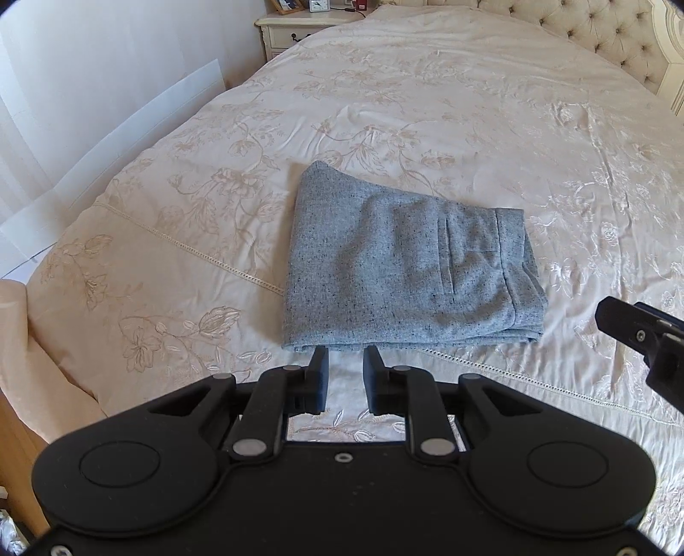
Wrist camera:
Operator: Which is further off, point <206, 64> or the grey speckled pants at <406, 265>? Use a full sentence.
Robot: Between point <206, 64> and the grey speckled pants at <406, 265>, the object deeper in the scene is point <206, 64>.
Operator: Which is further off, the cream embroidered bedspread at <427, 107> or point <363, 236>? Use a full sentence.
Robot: Between the cream embroidered bedspread at <427, 107> and point <363, 236>, the object deeper in the scene is the cream embroidered bedspread at <427, 107>.
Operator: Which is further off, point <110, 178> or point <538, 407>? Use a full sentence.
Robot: Between point <110, 178> and point <538, 407>, the object deeper in the scene is point <110, 178>.
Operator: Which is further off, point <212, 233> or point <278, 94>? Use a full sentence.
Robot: Between point <212, 233> and point <278, 94>, the object deeper in the scene is point <278, 94>.
